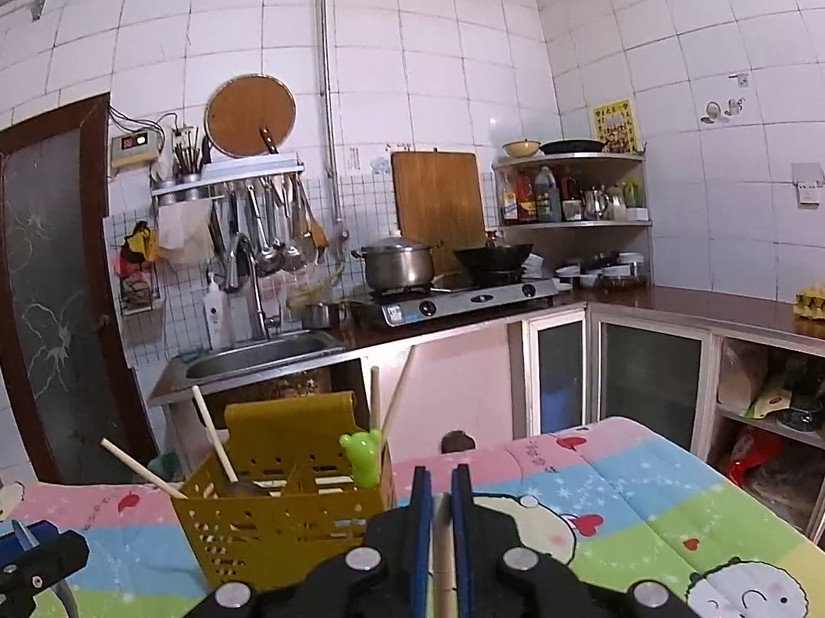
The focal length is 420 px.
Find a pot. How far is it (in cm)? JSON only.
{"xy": [396, 264], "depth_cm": 137.8}
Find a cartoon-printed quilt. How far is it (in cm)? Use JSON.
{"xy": [622, 505], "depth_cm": 36.6}
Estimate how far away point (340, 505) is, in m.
0.243
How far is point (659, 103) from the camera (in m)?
1.510
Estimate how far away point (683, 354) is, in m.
1.239
